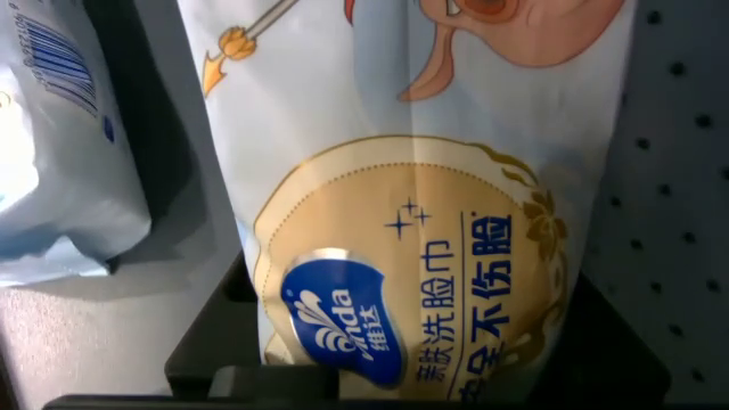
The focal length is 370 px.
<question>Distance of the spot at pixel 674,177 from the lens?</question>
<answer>19cm</answer>
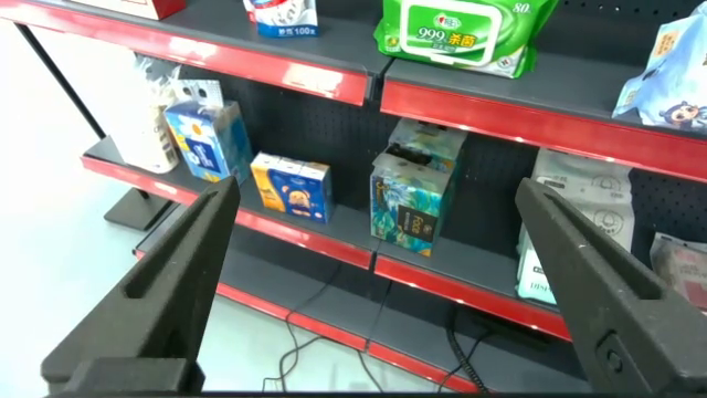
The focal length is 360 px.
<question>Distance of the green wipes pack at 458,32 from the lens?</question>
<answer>42cm</answer>
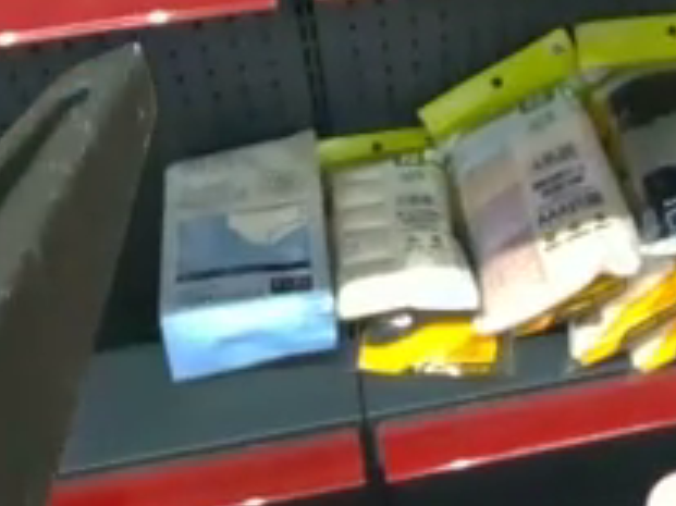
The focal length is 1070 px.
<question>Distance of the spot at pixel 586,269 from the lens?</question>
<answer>71cm</answer>
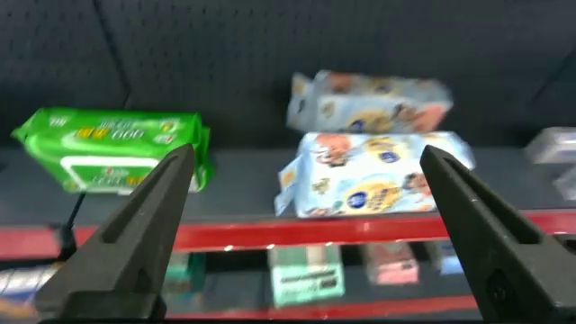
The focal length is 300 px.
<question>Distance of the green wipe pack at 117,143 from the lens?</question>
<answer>33cm</answer>
